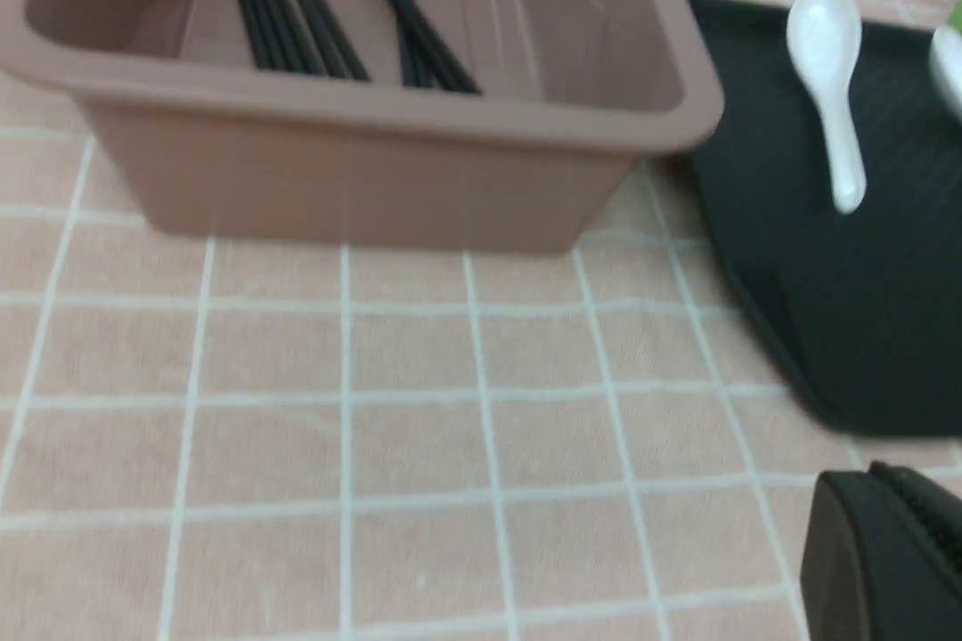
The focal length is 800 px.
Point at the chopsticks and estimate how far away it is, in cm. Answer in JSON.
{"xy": [289, 36], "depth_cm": 38.4}
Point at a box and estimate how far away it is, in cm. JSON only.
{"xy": [352, 170], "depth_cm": 26.8}
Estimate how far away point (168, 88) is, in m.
0.22
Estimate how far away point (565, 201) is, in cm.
29.7
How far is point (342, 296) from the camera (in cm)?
30.3
